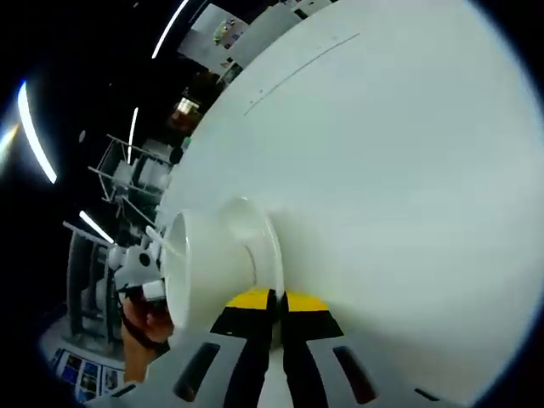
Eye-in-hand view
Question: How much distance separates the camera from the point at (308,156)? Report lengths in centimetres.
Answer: 17.0 centimetres.

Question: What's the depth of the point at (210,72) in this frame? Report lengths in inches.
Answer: 153.9 inches.

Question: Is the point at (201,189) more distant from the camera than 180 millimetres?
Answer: Yes.

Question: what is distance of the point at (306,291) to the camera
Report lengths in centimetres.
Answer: 12.3 centimetres.

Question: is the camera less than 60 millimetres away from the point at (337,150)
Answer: No.

